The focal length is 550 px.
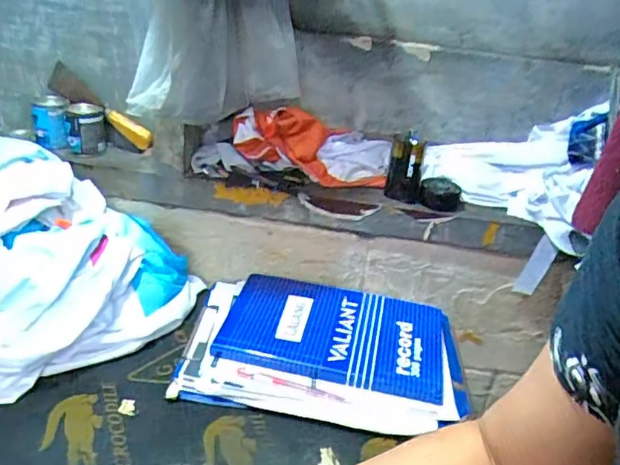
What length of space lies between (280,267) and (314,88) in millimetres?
266

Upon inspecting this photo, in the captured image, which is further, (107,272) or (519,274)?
(519,274)

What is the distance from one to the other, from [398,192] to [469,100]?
16.3 centimetres

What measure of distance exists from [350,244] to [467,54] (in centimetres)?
30.2

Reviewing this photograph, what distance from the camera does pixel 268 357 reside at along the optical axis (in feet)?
2.208

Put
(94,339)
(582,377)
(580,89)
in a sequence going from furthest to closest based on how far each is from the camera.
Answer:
(580,89), (94,339), (582,377)

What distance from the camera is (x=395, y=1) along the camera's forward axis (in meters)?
0.727

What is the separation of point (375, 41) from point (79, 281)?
1.563ft

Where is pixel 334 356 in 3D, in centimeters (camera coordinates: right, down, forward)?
(3.0, 15.4, 69.0)

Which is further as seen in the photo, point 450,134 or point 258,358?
point 450,134

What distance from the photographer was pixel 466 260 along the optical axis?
2.575 ft

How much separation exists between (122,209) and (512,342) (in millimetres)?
616

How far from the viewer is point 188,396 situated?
2.069ft

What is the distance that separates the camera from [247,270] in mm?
834

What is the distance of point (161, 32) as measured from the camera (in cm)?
57.9

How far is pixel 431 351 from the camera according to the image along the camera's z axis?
706 millimetres

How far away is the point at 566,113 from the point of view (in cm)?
75.5

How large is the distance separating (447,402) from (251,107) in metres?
0.475

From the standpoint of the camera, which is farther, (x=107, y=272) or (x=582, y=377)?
(x=107, y=272)

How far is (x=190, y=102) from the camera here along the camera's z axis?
0.692 metres

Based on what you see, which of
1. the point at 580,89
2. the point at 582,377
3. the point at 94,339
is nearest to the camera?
the point at 582,377

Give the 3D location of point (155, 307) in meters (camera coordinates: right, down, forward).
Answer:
(-0.202, 0.099, 0.723)

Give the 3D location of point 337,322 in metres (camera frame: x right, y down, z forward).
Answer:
(0.038, 0.121, 0.749)
